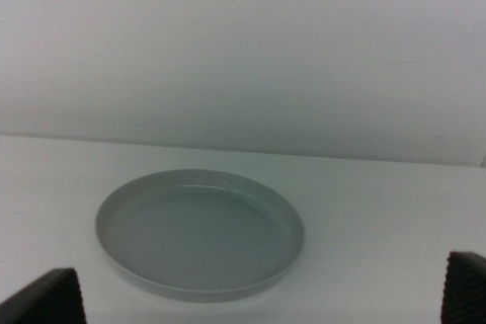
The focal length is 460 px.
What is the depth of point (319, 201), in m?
0.510
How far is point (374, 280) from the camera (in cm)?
40.4
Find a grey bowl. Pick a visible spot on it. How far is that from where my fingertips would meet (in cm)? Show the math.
Where the fingertips would meet: at (269, 308), depth: about 11.9 cm
Grey bowl: at (201, 232), depth: about 43.2 cm
Ahead = object depth - fingertip depth = 43.2 - 11.9 = 31.3 cm
Right of the fingertips: about -4.5 cm
Down from the fingertips: about 1.3 cm
Straight-line distance = sqrt(ahead^2 + right^2 + down^2) = sqrt(31.3^2 + (-4.5)^2 + 1.3^2) = 31.6 cm
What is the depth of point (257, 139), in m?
0.648
